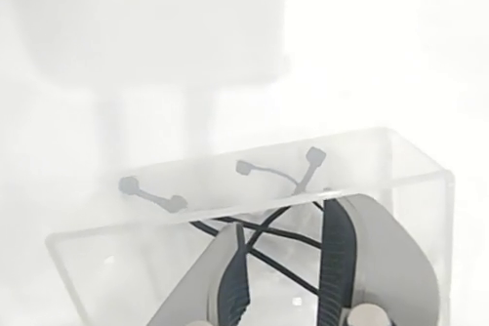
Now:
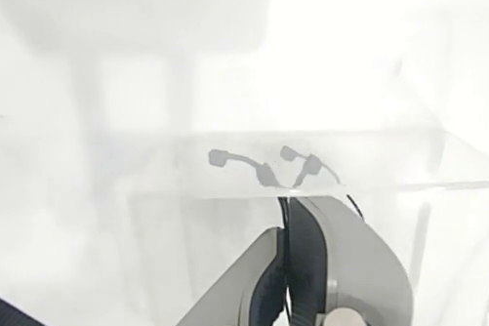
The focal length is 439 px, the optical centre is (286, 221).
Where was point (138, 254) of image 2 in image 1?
[73, 289]
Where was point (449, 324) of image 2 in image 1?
out of view
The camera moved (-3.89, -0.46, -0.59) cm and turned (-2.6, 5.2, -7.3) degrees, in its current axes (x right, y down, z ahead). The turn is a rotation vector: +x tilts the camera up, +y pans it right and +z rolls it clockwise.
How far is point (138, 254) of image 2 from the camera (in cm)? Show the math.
Match in image 1: (73, 289)
Lens distortion: small
Without the rotation = (73, 289) rotated by (2.6, -5.2, 7.3) degrees = (17, 240)
Shift in x = 17 − 138 = -121 px
Pixels from centre = 17 − 286 = -269 px
Depth = (focal length × move right − pixels from centre × move ahead) ÷ shift = (439 × (-3.89) − (-269) × (-0.59)) ÷ (-121) = (-1707.71 − 158.71) ÷ (-121) = -1866.42 ÷ (-121) = 15.4 cm
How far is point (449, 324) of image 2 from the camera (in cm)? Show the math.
Match in image 1: out of view, so can't triangulate
Estimated depth ≈ 17.9 cm
